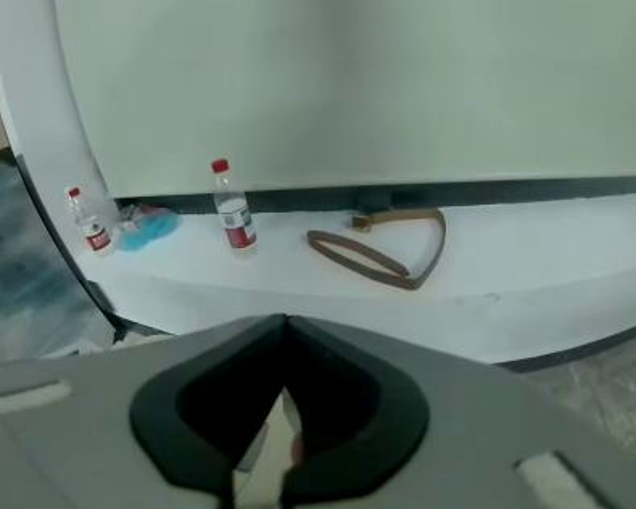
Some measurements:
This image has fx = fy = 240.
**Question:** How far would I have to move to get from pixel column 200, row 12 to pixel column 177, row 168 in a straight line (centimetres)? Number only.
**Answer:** 39.3

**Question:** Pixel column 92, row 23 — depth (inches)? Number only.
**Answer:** 11.5

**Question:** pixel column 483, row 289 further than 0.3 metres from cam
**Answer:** yes

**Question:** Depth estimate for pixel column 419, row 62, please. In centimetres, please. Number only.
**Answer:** 33.9

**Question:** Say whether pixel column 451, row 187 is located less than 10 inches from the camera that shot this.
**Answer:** no

